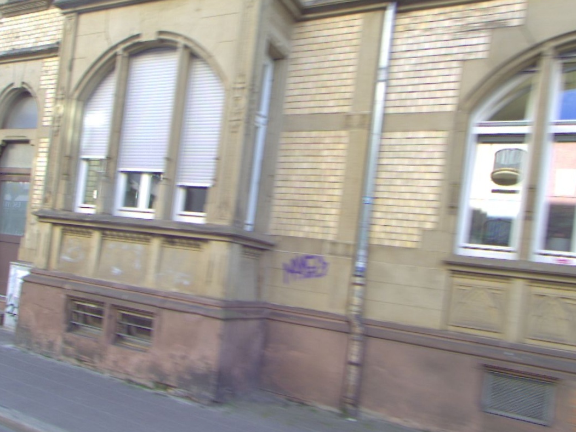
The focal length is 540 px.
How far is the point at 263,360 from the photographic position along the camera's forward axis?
21.1ft

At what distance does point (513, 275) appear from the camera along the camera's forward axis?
18.5ft

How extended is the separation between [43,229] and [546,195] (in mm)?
6102

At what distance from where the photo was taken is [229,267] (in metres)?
5.88

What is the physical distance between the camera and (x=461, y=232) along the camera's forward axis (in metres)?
6.21

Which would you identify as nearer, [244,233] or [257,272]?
[244,233]

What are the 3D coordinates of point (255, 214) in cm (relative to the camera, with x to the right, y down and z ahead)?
(-42, -1, 677)

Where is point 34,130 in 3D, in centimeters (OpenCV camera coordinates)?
(-444, -145, 927)

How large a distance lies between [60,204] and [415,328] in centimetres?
477

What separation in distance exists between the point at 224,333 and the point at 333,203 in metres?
1.97

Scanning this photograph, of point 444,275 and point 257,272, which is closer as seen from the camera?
point 444,275

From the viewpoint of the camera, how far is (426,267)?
6023 mm

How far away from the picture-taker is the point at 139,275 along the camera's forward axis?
6.38 m

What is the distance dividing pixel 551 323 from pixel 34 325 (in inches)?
240

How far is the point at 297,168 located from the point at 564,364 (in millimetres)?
3452

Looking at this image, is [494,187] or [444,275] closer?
[444,275]

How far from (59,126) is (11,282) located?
2644 millimetres

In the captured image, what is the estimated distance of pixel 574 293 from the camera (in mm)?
5458

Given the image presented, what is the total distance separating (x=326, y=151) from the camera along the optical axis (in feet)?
21.6

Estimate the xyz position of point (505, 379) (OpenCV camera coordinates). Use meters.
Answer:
(2.26, 1.66, 5.79)

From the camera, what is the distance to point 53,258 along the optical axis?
7.03 metres

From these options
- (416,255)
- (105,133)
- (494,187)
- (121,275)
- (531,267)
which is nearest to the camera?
(531,267)

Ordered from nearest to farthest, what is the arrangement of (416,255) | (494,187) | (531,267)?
(531,267) < (416,255) < (494,187)
